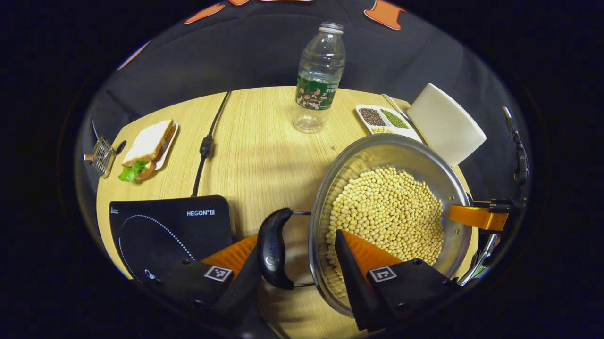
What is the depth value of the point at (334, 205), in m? Its depth is about 0.170 meters.
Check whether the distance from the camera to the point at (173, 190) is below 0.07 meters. no
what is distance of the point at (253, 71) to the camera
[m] 0.309 meters from the camera.
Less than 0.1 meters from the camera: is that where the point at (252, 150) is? no
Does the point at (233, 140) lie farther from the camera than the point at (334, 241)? yes
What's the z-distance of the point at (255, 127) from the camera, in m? Estimated at 0.243 meters.
